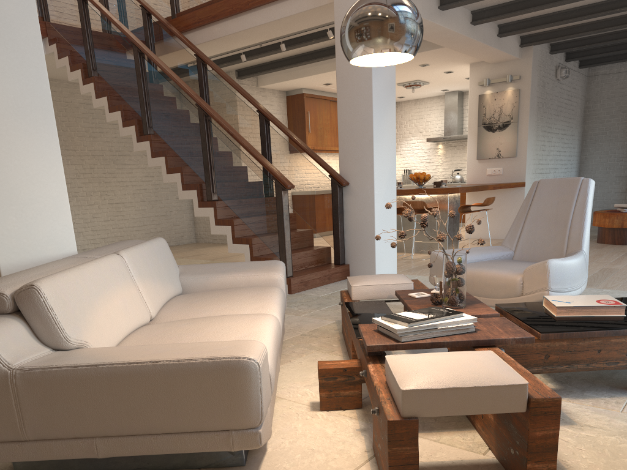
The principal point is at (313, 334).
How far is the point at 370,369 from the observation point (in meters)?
2.16

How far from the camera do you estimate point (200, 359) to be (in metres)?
1.70

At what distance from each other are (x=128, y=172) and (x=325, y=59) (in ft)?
13.3

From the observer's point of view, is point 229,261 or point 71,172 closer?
point 229,261

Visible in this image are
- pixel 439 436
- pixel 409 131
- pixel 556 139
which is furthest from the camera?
pixel 409 131

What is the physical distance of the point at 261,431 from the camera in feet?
5.85

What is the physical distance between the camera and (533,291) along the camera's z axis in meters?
3.31

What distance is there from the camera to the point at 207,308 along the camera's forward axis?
2926 mm

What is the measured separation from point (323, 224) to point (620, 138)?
7794mm

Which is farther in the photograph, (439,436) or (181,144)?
(181,144)

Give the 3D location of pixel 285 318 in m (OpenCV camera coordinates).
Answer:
(-0.23, -0.13, 4.35)

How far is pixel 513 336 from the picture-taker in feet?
7.32

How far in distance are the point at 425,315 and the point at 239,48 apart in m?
6.34

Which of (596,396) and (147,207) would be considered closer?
(596,396)

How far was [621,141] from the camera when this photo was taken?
34.2ft

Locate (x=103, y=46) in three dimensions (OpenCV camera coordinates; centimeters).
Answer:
(-248, -341, 632)

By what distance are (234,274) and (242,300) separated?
64cm

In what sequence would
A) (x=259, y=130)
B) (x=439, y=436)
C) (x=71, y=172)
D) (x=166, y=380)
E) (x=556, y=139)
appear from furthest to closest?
(x=556, y=139)
(x=71, y=172)
(x=259, y=130)
(x=439, y=436)
(x=166, y=380)

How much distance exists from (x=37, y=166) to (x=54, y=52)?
5124mm

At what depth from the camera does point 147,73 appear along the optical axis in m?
5.94

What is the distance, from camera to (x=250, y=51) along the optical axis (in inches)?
314

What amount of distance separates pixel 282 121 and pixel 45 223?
822cm

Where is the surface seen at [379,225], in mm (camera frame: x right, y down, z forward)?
(707, -1170, 5730)
